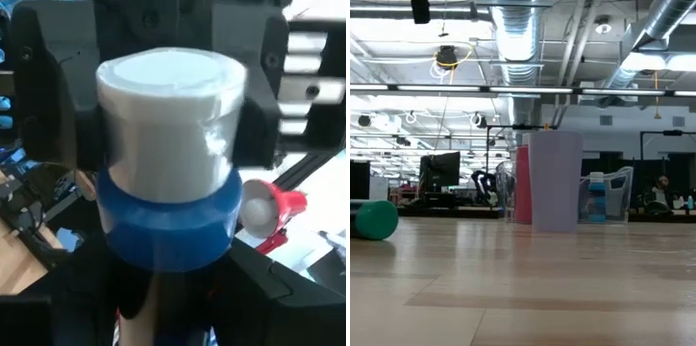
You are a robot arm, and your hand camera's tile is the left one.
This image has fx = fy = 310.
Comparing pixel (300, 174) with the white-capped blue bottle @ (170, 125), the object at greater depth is pixel (300, 174).
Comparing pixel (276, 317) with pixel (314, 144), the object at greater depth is pixel (314, 144).
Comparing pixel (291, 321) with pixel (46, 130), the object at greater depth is pixel (46, 130).
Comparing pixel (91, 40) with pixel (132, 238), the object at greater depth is pixel (91, 40).
